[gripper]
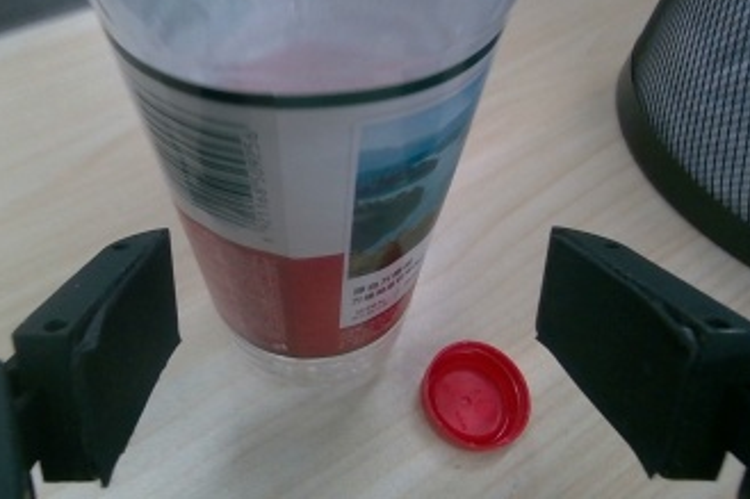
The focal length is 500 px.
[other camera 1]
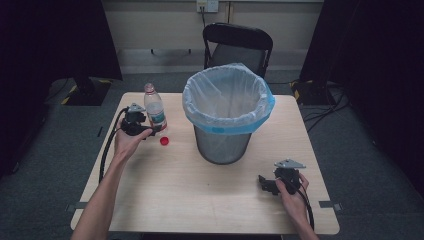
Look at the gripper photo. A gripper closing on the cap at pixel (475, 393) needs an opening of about 3.3 cm.
